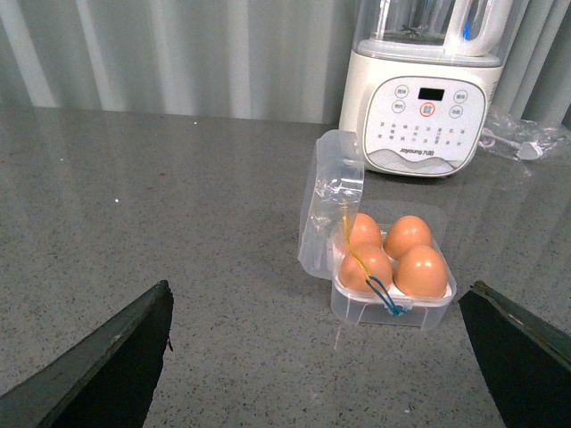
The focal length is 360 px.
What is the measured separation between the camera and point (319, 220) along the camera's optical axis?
0.809ft

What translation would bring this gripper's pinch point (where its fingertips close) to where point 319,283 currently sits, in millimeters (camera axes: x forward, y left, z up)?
(236, -24, -39)

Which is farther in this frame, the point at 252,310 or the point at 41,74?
the point at 41,74

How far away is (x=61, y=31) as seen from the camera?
0.680 meters

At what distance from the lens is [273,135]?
69.1cm

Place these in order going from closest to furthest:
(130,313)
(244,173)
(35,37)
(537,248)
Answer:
(130,313) < (537,248) < (244,173) < (35,37)

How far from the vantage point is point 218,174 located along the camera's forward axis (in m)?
0.526

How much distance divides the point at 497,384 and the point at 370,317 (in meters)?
0.208

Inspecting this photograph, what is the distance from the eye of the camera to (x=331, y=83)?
0.713m

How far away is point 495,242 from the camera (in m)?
0.414

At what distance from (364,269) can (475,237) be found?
232mm

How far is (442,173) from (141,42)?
603 mm

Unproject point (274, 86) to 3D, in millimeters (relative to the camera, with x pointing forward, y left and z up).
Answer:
(722, 22, 271)

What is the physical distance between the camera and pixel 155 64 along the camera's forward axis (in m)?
0.708

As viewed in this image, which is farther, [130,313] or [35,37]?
[35,37]

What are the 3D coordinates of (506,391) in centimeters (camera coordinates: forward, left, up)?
(8.4, -5.3, -4.1)

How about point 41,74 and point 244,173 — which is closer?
point 244,173

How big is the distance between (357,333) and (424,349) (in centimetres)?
5.3

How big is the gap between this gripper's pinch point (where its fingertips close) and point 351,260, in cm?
17.7

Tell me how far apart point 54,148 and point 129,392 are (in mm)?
630

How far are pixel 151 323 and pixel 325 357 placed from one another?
0.210 m

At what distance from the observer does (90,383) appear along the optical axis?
2.52 inches

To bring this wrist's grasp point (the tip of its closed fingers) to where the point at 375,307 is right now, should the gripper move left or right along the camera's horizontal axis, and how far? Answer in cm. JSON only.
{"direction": "right", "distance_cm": 6.2}

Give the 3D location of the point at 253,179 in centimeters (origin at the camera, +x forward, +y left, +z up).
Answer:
(51.7, 4.5, 5.8)

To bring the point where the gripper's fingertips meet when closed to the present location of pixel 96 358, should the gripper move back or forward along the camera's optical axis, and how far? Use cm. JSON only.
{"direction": "back", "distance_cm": 3.3}

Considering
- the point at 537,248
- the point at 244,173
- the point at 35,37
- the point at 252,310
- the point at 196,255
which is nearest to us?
the point at 252,310

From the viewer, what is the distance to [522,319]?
0.081m
